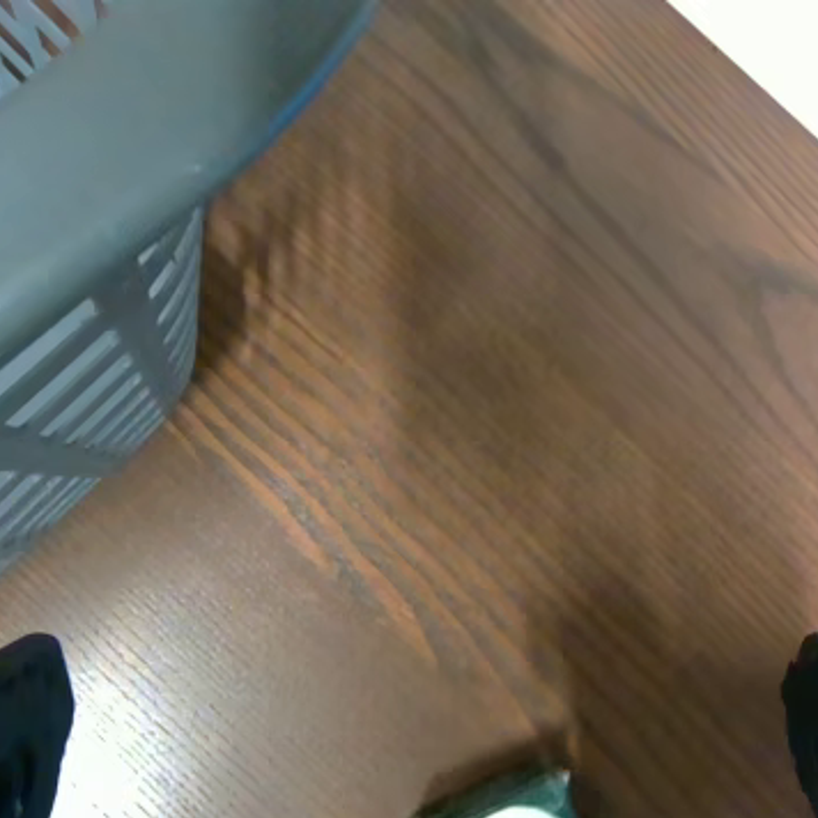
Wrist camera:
The green packet: still ahead of the fingertips after they advance 0.2 m in the direction they face? No.
can u tell if the green packet is left or right of gripper Right.
Please tell me how far I should go up or down in the gripper frame to center on the green packet. Down by 0.214 m.
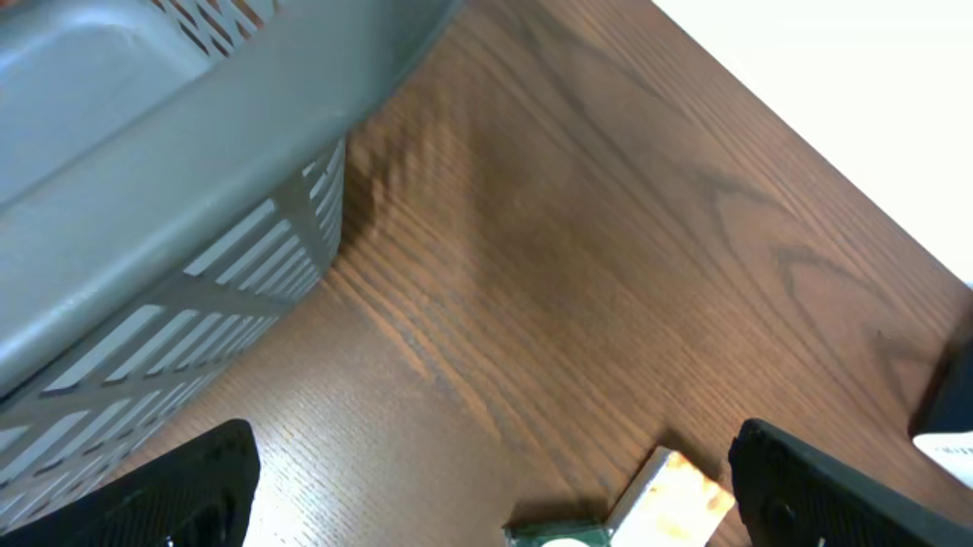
can u tell if the grey basket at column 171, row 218 is left or right of gripper Left.
Please tell me how far I should go up or down in the gripper frame to center on the grey basket. Up by 0.046 m.
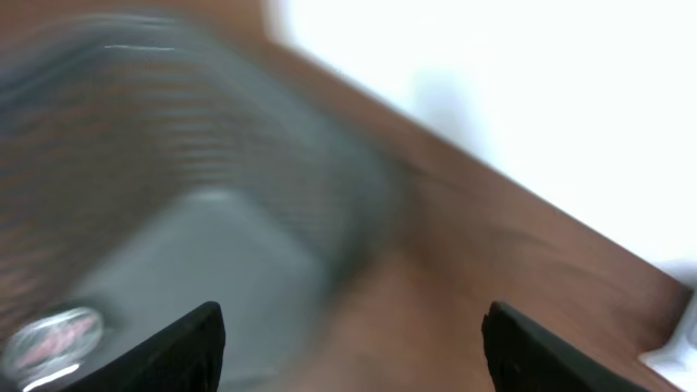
can u tell if the grey slotted basket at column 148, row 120 is left or right of gripper Left.
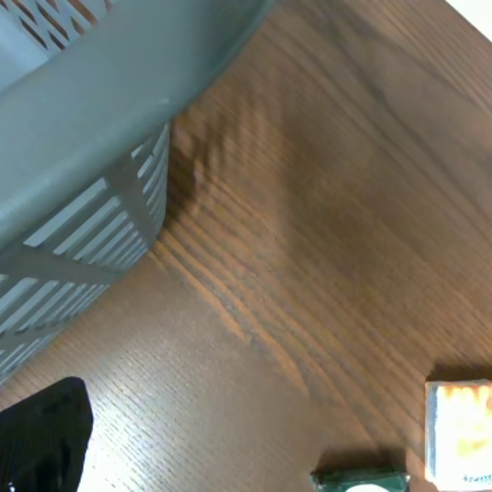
can u tell if the grey slatted plastic basket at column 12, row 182 is left or right of gripper Left.
